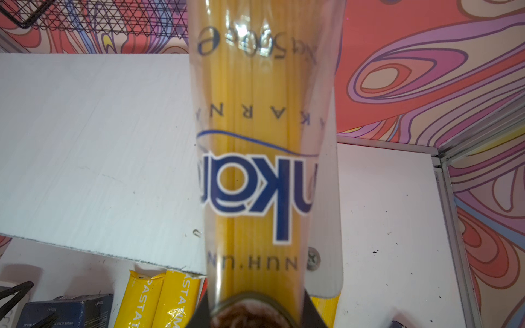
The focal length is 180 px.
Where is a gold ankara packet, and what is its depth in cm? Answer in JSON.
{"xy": [135, 316], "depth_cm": 39.0}
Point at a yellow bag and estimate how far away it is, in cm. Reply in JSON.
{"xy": [179, 295], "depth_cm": 39.9}
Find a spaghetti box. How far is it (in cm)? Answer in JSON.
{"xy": [81, 311], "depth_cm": 36.3}
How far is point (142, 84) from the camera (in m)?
0.198
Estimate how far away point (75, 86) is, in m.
0.209
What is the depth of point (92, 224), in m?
0.141
